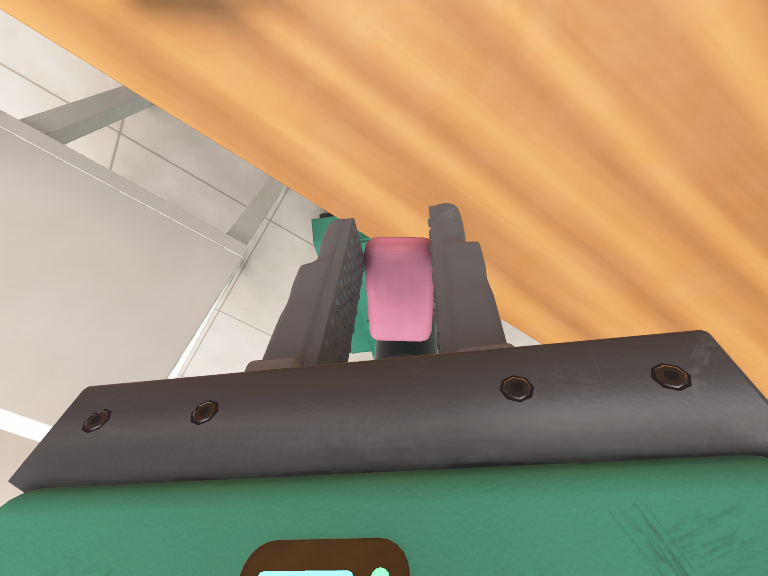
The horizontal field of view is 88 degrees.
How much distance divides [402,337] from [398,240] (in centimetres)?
4.5

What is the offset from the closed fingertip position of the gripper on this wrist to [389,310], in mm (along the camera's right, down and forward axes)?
(-2, 30, 13)

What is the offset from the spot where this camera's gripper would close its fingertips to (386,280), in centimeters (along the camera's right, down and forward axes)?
(-0.3, 1.7, 0.4)

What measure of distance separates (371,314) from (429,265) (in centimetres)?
3.5

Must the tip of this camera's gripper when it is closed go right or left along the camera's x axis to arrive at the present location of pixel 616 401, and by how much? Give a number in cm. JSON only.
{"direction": "right", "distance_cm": 2.7}

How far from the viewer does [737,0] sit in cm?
24.3

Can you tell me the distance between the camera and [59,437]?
0.068 metres

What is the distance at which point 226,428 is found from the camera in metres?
0.063

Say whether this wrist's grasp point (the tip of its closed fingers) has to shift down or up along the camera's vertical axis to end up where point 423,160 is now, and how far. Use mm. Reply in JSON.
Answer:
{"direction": "up", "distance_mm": 80}

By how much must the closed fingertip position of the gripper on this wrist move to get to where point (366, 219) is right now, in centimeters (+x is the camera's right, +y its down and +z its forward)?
(-2.0, -3.9, 19.4)

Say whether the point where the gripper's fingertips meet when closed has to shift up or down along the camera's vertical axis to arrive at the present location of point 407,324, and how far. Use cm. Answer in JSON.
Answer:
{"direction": "down", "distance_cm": 3.6}

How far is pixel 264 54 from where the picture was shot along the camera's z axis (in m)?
0.274

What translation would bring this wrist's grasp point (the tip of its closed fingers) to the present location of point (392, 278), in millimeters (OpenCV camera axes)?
(-1, 17, 3)

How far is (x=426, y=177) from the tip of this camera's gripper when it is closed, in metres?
0.185

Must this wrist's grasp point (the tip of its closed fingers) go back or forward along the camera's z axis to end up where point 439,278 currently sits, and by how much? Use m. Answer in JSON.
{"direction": "back", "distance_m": 0.045}

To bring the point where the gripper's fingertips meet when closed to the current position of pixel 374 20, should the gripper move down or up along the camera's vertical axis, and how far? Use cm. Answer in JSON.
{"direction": "up", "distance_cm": 15.5}

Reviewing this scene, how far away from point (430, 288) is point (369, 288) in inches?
0.96

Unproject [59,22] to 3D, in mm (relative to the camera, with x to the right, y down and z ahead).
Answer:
(-220, -180, 269)

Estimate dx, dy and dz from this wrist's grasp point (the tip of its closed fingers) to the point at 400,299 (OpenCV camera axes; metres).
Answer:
(0.002, 0.025, 0.009)

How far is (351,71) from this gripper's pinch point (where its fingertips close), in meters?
0.184
